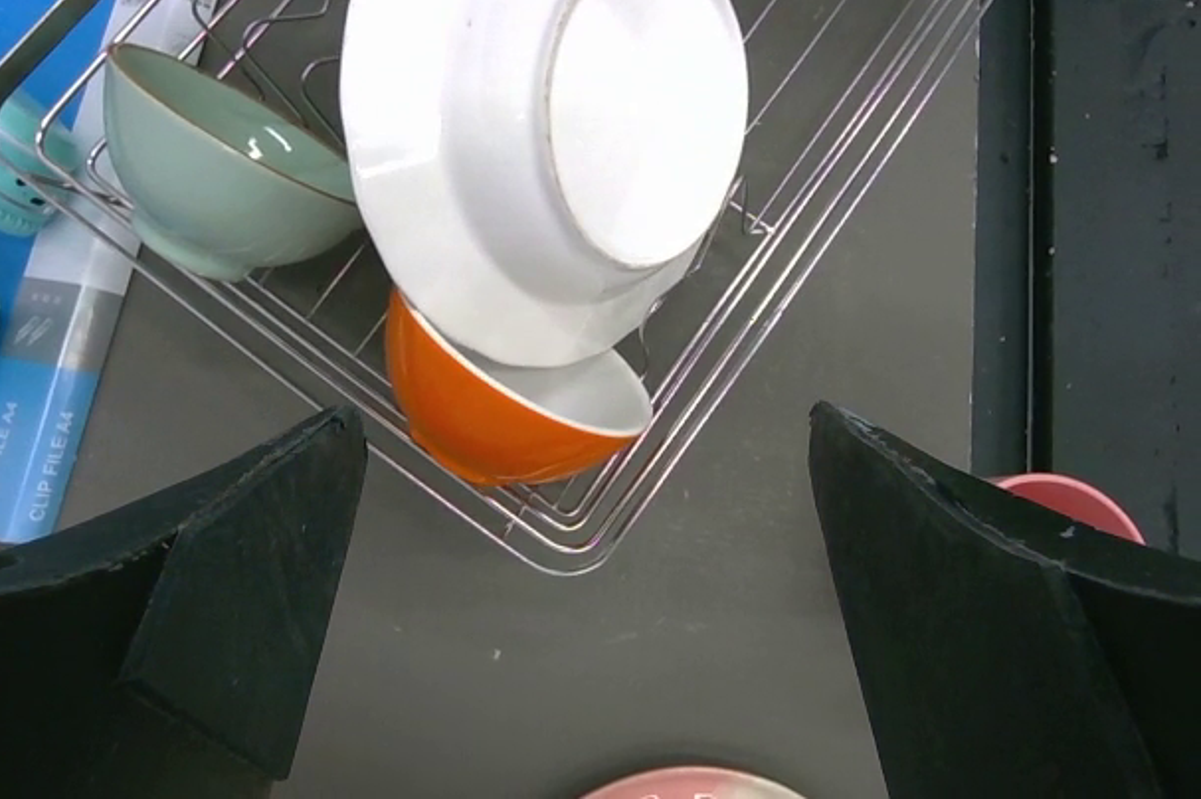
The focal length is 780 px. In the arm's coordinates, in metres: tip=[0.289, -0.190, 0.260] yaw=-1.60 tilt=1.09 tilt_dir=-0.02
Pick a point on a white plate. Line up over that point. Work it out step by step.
White plate: pixel (535, 254)
Where the gripper would land: (595, 457)
Error right in the image ≈ -0.019 m
Error up in the image ≈ 0.067 m
Image right, in the arm's axes = (cos(yaw), sin(yaw)) = (cos(-1.60), sin(-1.60)) = (-0.029, -1.000)
Image up, in the arm's axes = (-sin(yaw), cos(yaw)) = (1.000, -0.029)
Move = error right × image right + error up × image up = -0.019 × (-0.029, -1.000) + 0.067 × (1.000, -0.029) = (0.068, 0.017) m
Target = tip + move = (0.289, -0.190) + (0.068, 0.017) = (0.357, -0.173) m
Distance to move = √(0.068² + 0.017²) = 0.070 m
Lined up to begin with (within 0.02 m)? 0.070 ≥ 0.02, so no
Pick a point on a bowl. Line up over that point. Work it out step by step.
Bowl: pixel (236, 190)
Where the gripper would land: (595, 457)
Error right in the image ≈ -0.128 m
Error up in the image ≈ 0.094 m
Image right, in the arm's axes = (cos(yaw), sin(yaw)) = (cos(-1.60), sin(-1.60)) = (-0.029, -1.000)
Image up, in the arm's axes = (-sin(yaw), cos(yaw)) = (1.000, -0.029)
Move = error right × image right + error up × image up = -0.128 × (-0.029, -1.000) + 0.094 × (1.000, -0.029) = (0.098, 0.125) m
Target = tip + move = (0.289, -0.190) + (0.098, 0.125) = (0.387, -0.065) m
Distance to move = √(0.098² + 0.125²) = 0.159 m
Lined up to begin with (within 0.02 m)? 0.159 ≥ 0.02, so no
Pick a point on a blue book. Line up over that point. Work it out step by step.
Blue book: pixel (6, 434)
Where the gripper would land: (595, 457)
Error right in the image ≈ -0.289 m
Error up in the image ≈ 0.016 m
Image right, in the arm's axes = (cos(yaw), sin(yaw)) = (cos(-1.60), sin(-1.60)) = (-0.029, -1.000)
Image up, in the arm's axes = (-sin(yaw), cos(yaw)) = (1.000, -0.029)
Move = error right × image right + error up × image up = -0.289 × (-0.029, -1.000) + 0.016 × (1.000, -0.029) = (0.024, 0.289) m
Target = tip + move = (0.289, -0.190) + (0.024, 0.289) = (0.313, 0.099) m
Distance to move = √(0.024² + 0.289²) = 0.290 m
Lined up to begin with (within 0.02 m)? 0.290 ≥ 0.02, so no
